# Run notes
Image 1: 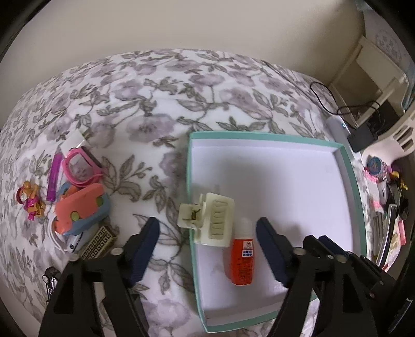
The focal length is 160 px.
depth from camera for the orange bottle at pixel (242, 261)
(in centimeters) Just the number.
14.3
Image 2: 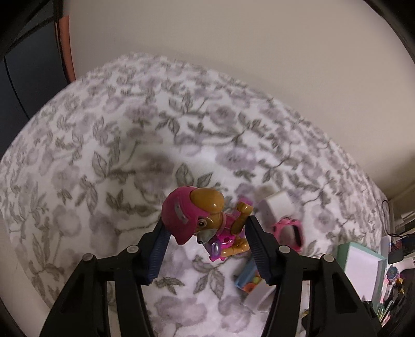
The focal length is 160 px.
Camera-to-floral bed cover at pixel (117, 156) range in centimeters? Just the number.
22.5
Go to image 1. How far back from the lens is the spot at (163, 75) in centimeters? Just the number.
26.2
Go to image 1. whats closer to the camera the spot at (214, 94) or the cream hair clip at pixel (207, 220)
cream hair clip at pixel (207, 220)
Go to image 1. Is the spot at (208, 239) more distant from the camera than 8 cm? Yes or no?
Yes.
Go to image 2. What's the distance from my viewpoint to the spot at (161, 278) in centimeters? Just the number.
16.0
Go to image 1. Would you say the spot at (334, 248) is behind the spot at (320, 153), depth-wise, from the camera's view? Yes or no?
No.
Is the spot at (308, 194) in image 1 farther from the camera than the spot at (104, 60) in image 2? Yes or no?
No.
